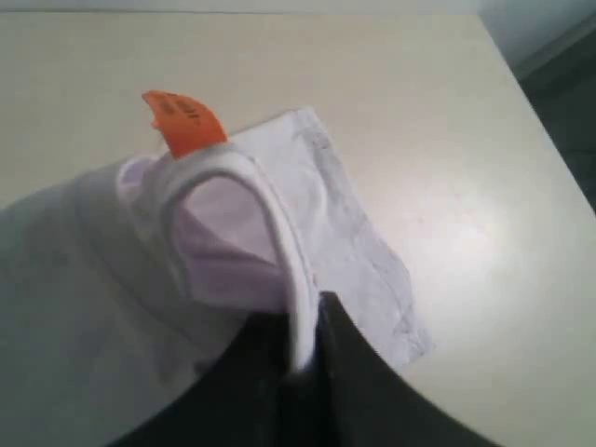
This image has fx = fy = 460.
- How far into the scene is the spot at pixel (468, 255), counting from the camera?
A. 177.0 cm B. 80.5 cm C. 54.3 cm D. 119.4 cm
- C.
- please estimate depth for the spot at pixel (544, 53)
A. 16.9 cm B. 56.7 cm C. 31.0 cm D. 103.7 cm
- D.
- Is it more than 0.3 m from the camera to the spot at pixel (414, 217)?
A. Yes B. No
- A.
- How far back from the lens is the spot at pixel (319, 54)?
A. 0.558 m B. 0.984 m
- A.
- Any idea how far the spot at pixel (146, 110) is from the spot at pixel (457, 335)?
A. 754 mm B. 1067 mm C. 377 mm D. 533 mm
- C.
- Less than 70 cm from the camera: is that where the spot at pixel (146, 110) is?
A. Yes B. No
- A.
